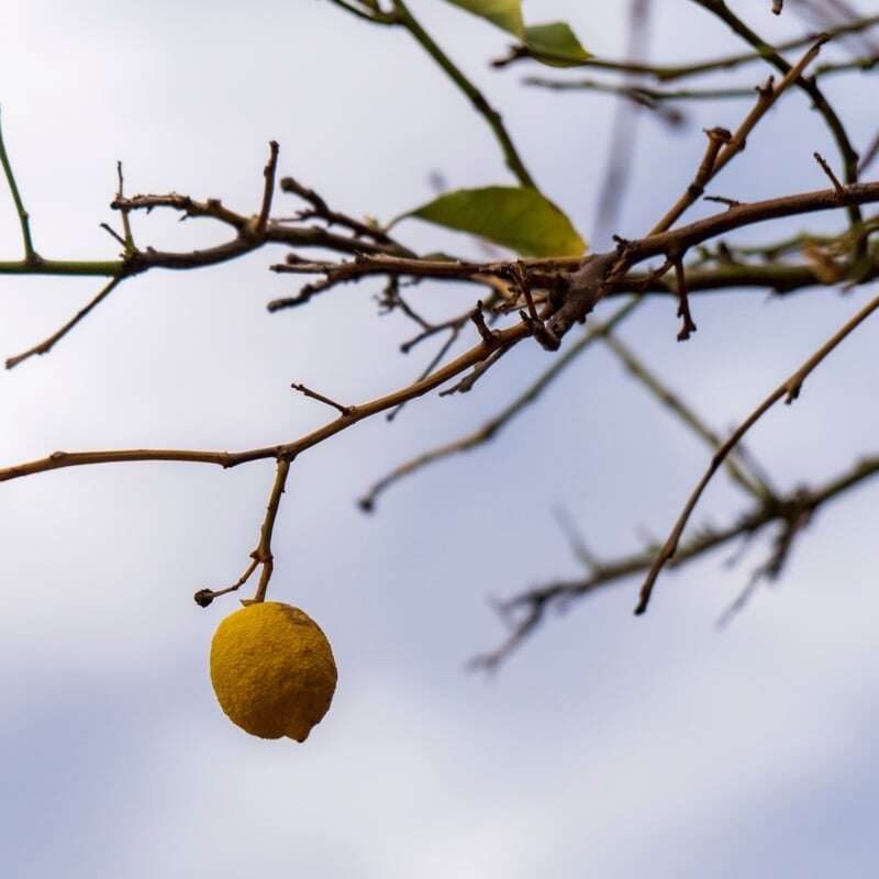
which farther the lemon near (273, 669) or the spot at (535, 213) ... the spot at (535, 213)
estimated 3D distance, the lemon stem near (270, 527) to the lemon near (273, 669) ... 8.7 centimeters
the lemon stem depth value ... 108.1 centimeters
depth to the spot at (300, 666) ... 102.0 centimeters
measured distance the spot at (535, 213) to the spot at (300, 666) ... 37.4 centimeters
